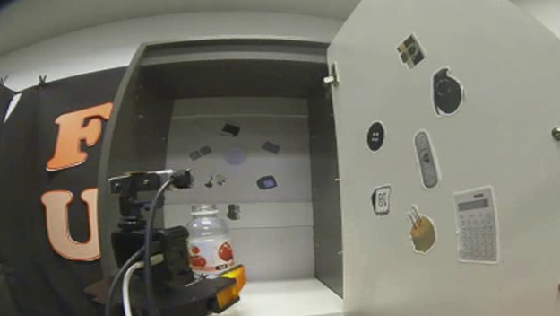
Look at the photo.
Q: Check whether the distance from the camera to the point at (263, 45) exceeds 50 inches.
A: nope
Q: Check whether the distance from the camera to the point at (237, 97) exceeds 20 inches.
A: yep
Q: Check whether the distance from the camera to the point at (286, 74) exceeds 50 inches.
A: nope
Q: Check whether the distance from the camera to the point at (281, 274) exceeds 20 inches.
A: yep
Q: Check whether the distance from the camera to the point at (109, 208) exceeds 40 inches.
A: nope
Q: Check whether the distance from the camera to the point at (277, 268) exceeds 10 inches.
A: yep
